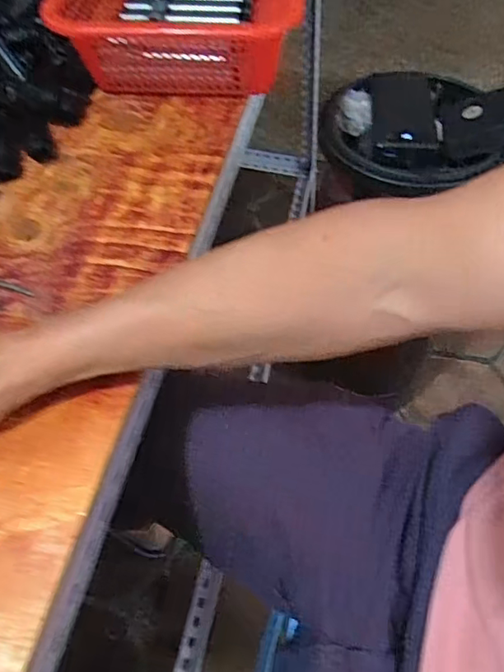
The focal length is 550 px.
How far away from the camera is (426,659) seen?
329 millimetres

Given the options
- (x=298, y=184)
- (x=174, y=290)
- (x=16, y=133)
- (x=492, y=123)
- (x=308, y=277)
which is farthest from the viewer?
(x=298, y=184)

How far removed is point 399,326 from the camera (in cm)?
30.5

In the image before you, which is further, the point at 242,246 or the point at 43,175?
the point at 43,175

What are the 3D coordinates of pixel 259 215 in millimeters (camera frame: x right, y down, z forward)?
(17, -292, 1292)

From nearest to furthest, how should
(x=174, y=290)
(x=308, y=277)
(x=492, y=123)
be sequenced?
(x=308, y=277), (x=174, y=290), (x=492, y=123)

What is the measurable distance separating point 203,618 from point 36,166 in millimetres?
476

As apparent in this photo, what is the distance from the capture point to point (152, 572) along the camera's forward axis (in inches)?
36.82

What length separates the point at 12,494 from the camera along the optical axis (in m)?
0.35

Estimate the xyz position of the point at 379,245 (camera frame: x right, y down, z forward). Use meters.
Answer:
(0.068, -0.049, 0.286)

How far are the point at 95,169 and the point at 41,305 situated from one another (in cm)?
15.7

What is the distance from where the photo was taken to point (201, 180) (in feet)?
1.63

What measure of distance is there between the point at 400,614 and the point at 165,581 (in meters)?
0.67

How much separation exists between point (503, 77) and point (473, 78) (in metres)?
0.12

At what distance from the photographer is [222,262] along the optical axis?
327 millimetres

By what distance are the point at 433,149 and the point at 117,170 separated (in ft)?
1.13

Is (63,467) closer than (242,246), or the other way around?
(242,246)

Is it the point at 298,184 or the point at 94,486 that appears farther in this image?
the point at 298,184

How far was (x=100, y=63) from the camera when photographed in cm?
53.9

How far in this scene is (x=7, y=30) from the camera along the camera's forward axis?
54.1cm

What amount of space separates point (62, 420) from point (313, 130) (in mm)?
966

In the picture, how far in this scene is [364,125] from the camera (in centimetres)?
65.0

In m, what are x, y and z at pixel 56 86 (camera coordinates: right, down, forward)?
(-0.206, -0.264, 0.561)
